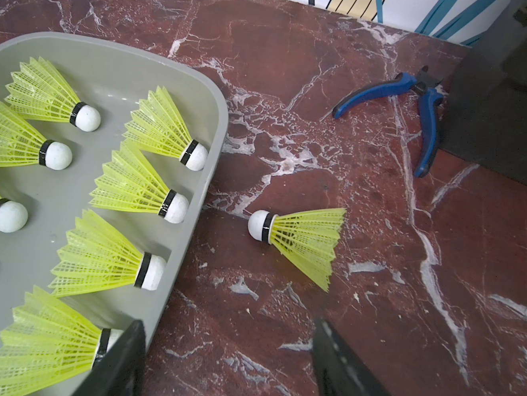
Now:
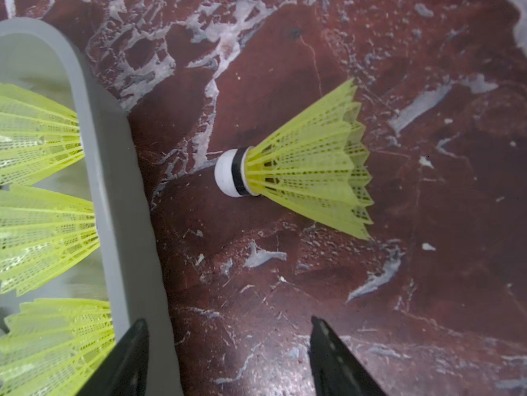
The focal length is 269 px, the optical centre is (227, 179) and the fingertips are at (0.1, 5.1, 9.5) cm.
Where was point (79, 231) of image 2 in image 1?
[154, 195]
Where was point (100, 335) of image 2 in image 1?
[117, 258]
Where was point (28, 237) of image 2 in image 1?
[131, 176]
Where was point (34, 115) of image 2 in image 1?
[173, 119]
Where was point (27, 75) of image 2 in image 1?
[175, 94]
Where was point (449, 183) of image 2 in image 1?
[362, 316]
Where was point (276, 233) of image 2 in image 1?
[258, 281]
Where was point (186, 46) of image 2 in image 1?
[265, 147]
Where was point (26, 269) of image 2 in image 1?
[113, 192]
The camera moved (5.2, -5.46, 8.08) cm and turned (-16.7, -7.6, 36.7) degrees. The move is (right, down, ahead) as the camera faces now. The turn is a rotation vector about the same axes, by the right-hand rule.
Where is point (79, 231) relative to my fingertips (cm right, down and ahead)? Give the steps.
In image 1: (154, 195)
Lens distortion: small
Without the rotation = (154, 195) rotated by (16.7, 7.6, -36.7) degrees = (188, 151)
Disparity in x = 188 - 79 = 109 px
Pixels from centre = 188 - 227 = -39 px
Depth = (focal length × move right - pixels from centre × move ahead) / disparity = (269 × 5.2 - (-39) × 8.08) / 109 = (1398.8 - (-315.12)) / 109 = 1713.92 / 109 = 15.7 cm
Right of the camera ≈ -8.6 cm
Down from the camera ≈ 2.8 cm
Offset = (right, down, depth) - fingertips = (-8.6, 2.8, 15.7) - (0.1, 5.1, 9.5) = (-8.7, -2.3, 6.2) cm
Between the fingers? no
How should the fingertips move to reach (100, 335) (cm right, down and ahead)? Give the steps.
In image 1: (117, 258)
Lens distortion: small
Without the rotation = (117, 258) rotated by (16.7, 7.6, -36.7) degrees = (199, 215)
Disparity in y = 215 - 335 = -120 px
Pixels from centre = 215 - 179 = 36 px
Depth = (focal length × move down - pixels from centre × move ahead) / disparity = (269 × (-5.46) - 36 × 8.08) / (-120) = (-1468.74 - 290.88) / (-120) = -1759.62 / (-120) = 14.7 cm
Right of the camera ≈ -7.0 cm
Down from the camera ≈ 7.9 cm
Offset = (right, down, depth) - fingertips = (-7.0, 7.9, 14.7) - (0.1, 5.1, 9.5) = (-7.1, 2.8, 5.2) cm
Between the fingers? no
